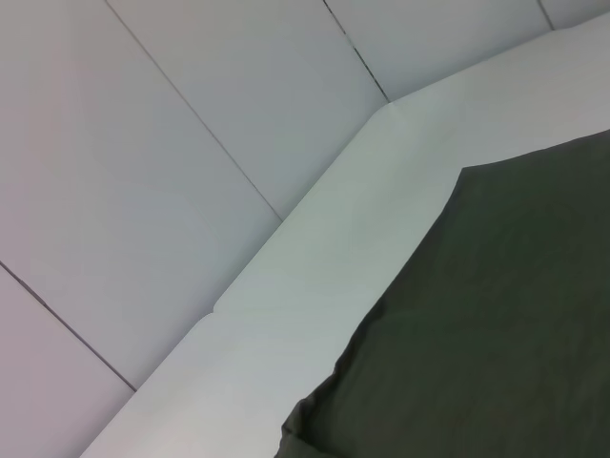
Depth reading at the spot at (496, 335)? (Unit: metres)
0.455 metres
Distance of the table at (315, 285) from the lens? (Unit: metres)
0.741 metres
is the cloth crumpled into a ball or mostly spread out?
it's mostly spread out flat.
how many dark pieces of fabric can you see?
there's just one.
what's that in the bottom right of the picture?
it's a piece of dark green fabric.
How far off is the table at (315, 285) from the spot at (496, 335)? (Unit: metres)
0.318 metres
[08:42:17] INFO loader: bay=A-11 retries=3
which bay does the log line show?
the log line shows bay A-11.
